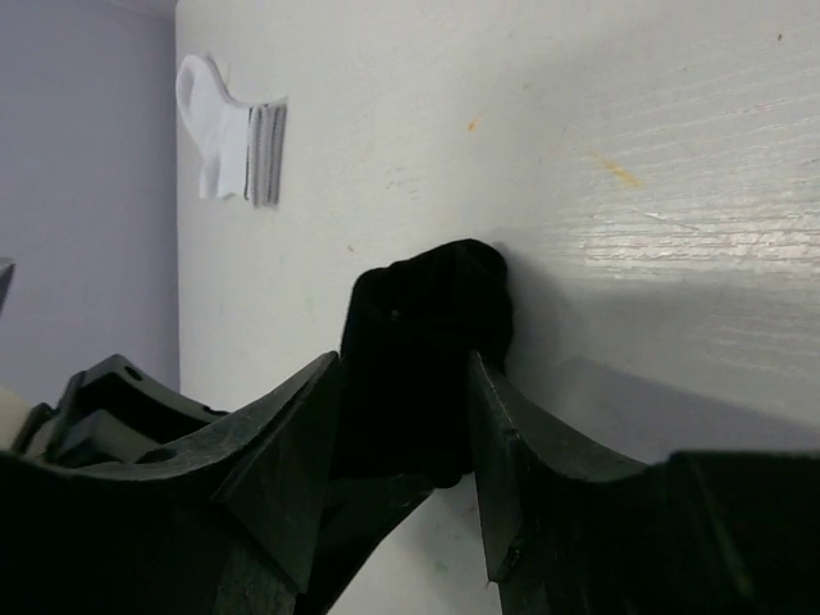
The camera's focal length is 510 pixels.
[request] does the gripper need to shift left to line up with the sock seen at [237, 137]
(Y/N)
[reply] Y
[request] if the hand moves 67 cm straight ahead, does it still fall short of the sock seen at [237, 137]
(Y/N)
[reply] N
